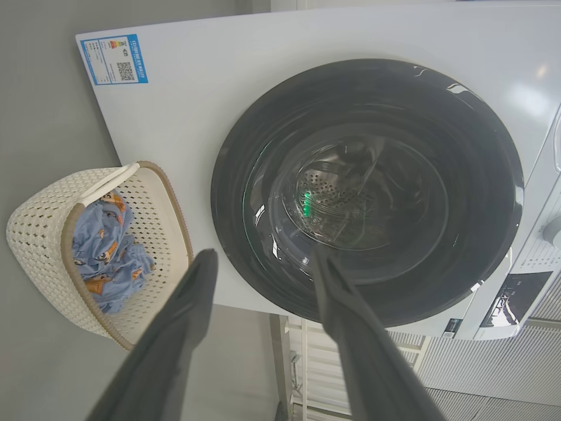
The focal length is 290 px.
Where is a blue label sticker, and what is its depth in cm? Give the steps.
Position in the image: (112, 53)
Endpoints: (111, 37), (116, 83)
Size in the image = √((116 − 111)² + (83 − 37)²) = 46 px
Actual size ≈ 6.6 cm
Depth = focal length × actual size / size in the image = 290 × 6.6 / 46 = 41.6 cm
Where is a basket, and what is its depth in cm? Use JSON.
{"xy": [42, 221], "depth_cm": 35.8}
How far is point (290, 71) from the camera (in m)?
0.39
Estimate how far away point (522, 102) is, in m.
0.34
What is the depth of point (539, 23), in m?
0.30
